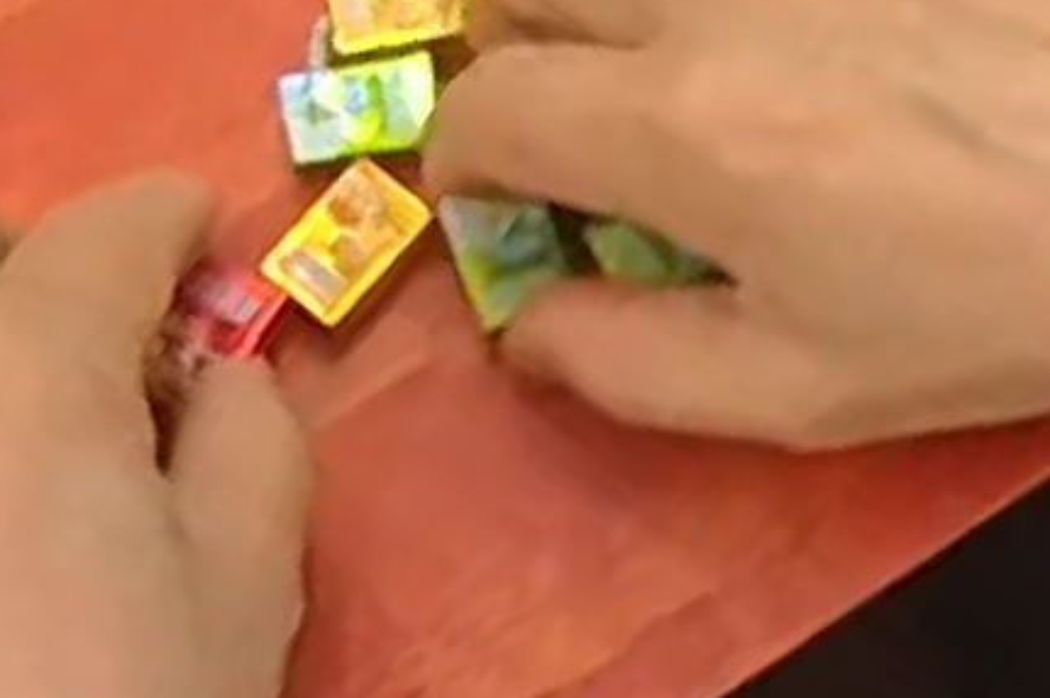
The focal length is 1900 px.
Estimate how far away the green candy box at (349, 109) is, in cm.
31.5
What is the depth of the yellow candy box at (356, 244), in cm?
30.6
